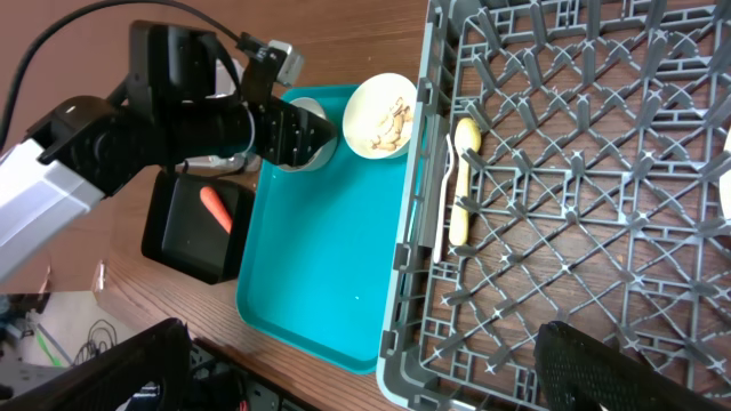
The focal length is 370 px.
Lateral offset, tool tip to the pale yellow utensil near [468, 138] in inches? A rough figure will do.
Around 5 inches to the right.
how far is the pale yellow utensil near [468, 138] in front of gripper along the direction its pointing
Report lengths in inches. A rough figure will do.
Approximately 14 inches.
